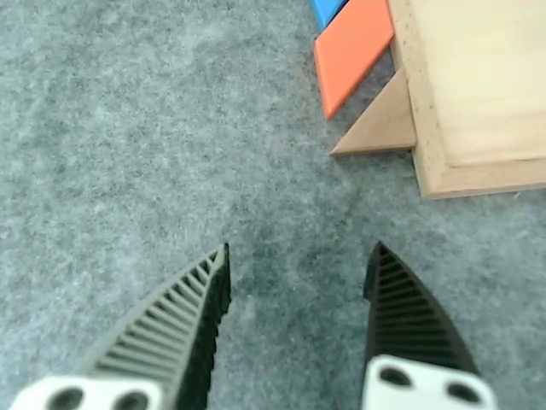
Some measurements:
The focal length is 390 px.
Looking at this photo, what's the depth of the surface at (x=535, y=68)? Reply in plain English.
About 148 millimetres.
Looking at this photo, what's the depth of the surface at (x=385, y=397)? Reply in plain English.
About 71 millimetres.
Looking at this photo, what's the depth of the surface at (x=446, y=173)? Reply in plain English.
About 141 millimetres.
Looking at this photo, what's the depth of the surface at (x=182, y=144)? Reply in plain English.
About 147 millimetres.
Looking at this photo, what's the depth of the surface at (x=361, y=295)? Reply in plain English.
About 134 millimetres.
